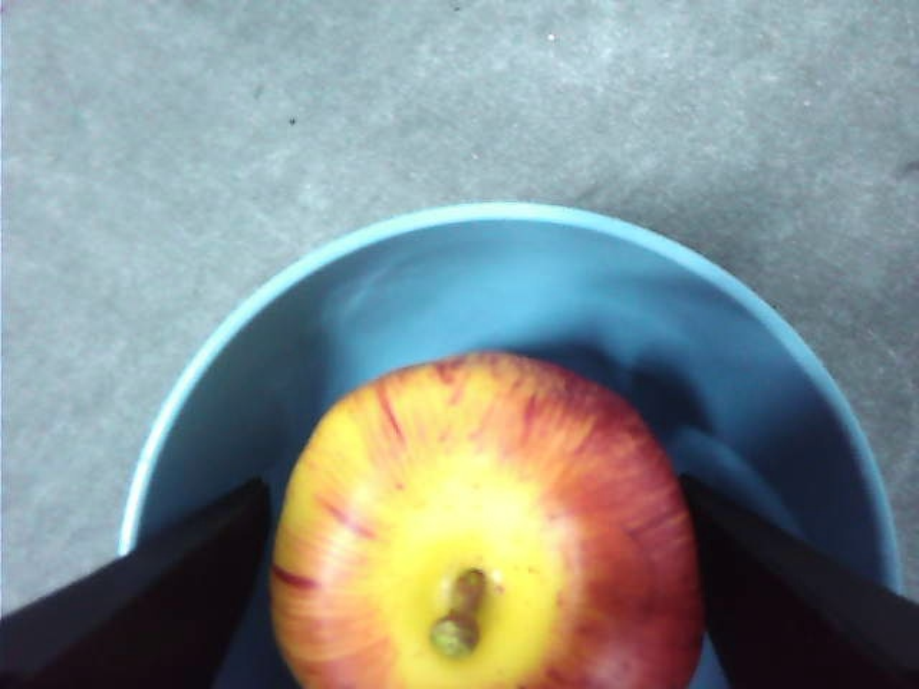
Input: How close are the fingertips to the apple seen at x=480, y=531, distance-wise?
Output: 3.0 centimeters.
